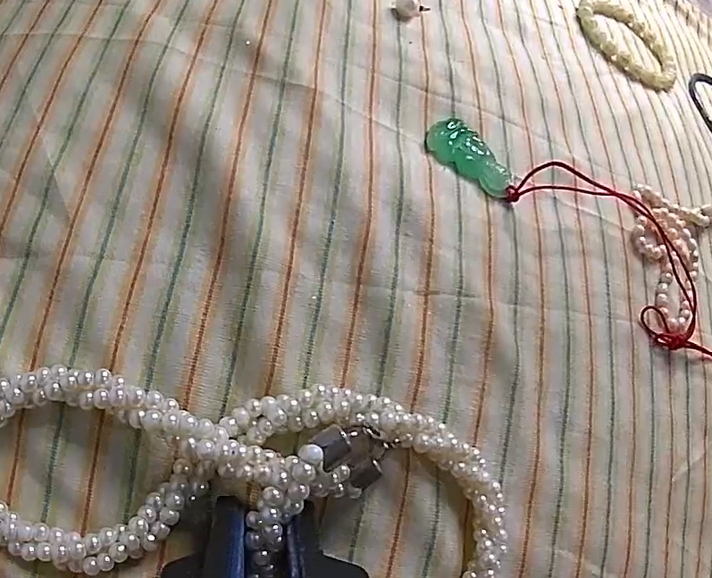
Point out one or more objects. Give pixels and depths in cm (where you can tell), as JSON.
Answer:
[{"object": "green pendant", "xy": [468, 156], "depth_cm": 16.5}, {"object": "red string", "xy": [696, 347]}, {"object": "faceted metal clasp", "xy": [352, 459], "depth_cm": 11.8}, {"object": "twisted pearl necklace", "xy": [45, 456]}]

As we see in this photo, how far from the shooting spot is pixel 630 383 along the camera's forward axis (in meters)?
0.15

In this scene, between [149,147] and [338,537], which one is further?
[149,147]

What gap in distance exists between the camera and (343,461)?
11.6 cm

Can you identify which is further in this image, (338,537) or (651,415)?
(651,415)

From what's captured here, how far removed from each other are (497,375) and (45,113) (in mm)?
141

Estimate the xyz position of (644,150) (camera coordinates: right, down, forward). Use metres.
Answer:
(0.119, -0.060, 0.200)

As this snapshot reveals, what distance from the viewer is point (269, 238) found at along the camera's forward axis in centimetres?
13.4

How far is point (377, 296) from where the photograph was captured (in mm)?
138

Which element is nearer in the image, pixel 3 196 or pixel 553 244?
pixel 3 196

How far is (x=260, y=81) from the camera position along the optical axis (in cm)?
15.3

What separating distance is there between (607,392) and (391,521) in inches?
3.03

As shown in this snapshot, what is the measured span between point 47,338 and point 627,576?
0.17 m

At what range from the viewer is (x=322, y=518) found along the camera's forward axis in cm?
11.4

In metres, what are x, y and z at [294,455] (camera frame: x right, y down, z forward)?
(-0.013, 0.036, 0.117)

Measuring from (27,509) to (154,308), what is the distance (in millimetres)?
54

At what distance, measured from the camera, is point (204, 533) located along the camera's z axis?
10.6 centimetres

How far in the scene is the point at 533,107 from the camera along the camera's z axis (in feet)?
0.61
